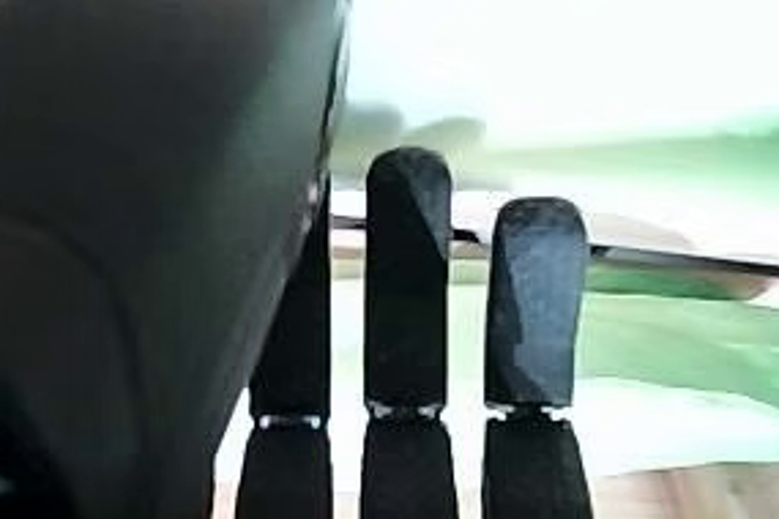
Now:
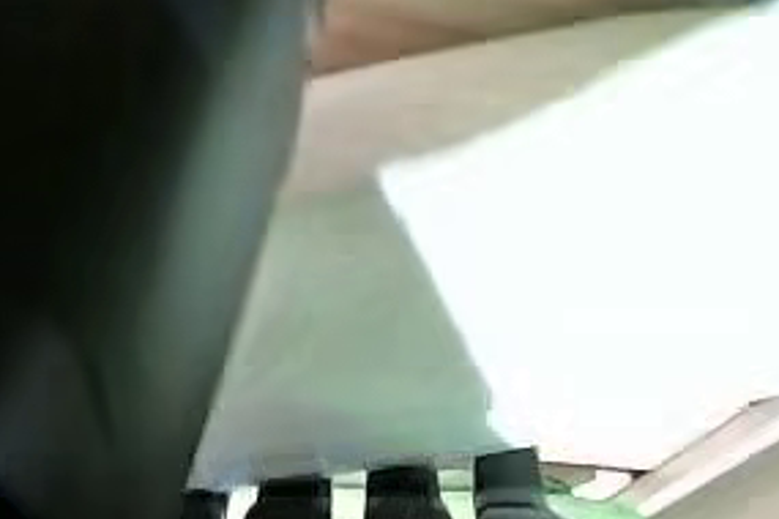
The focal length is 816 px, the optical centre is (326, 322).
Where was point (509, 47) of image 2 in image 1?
out of view
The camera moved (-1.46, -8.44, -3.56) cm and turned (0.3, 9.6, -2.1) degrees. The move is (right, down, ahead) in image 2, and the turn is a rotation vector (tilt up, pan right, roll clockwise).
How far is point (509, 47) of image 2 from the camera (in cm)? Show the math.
In image 1: out of view, so can't triangulate
Depth by eye ≈ 16.6 cm
